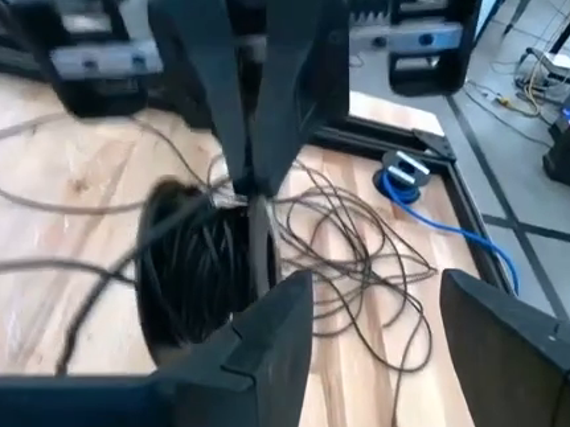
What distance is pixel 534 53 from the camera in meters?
3.49

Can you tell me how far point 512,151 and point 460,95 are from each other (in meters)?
0.64

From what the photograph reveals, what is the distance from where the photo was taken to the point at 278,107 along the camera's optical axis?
5.48 inches

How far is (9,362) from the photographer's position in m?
0.31

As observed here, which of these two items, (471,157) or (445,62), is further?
(471,157)

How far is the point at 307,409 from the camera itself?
32.5 cm

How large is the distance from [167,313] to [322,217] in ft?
1.20

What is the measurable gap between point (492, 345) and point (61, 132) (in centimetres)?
50.0

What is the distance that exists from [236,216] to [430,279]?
0.37 meters

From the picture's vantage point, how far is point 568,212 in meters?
2.19

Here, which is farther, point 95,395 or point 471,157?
point 471,157

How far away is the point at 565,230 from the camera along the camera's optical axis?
205.2 cm

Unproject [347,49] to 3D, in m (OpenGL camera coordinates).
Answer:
(0.025, 0.064, -0.165)

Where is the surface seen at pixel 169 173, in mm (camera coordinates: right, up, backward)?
(-120, 42, -473)

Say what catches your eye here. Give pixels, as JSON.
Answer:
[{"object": "cords", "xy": [196, 274]}]

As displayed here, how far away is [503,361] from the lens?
6.9cm

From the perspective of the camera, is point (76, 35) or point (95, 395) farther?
point (76, 35)

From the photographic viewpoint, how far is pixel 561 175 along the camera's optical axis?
240.3cm
